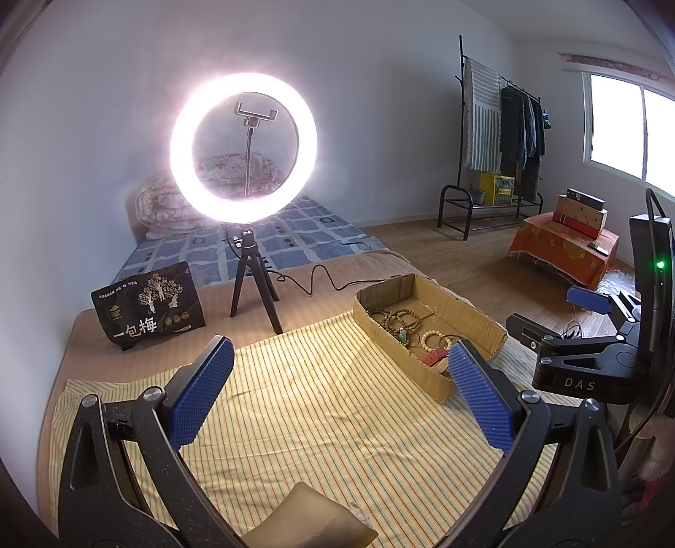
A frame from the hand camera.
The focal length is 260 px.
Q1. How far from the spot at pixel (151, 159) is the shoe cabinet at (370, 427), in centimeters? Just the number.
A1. no shoe cabinet in view

Q2. Check whether the camera can see a tripod. True or false?
A2. true

Q3. Point to a shallow cardboard tray, then give the depth in centimeters.
A3. (477, 323), 43.2 centimetres

Q4. Is it the spot at pixel (534, 342) or the spot at pixel (280, 404) that's farther from the camera?
A4. spot at pixel (280, 404)

Q5. Tell me if the yellow striped cloth at (321, 401) is nearer to the camera than 20 centimetres. True or false?
A5. false

Q6. Where in the image can you see the black printed bag?
A6. (148, 305)

